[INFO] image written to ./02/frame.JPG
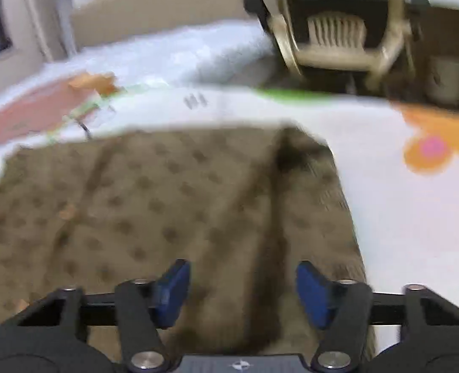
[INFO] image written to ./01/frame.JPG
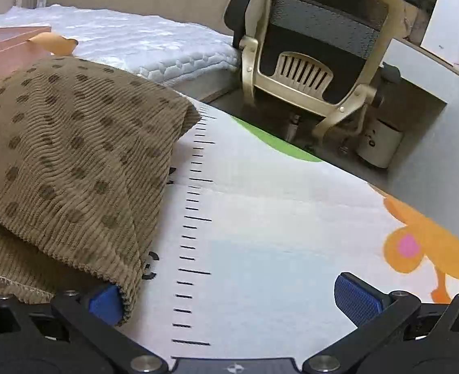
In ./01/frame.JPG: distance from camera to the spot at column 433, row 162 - 45.4 in
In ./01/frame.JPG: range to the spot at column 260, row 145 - 12.2 in
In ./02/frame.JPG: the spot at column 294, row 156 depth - 9.4 in
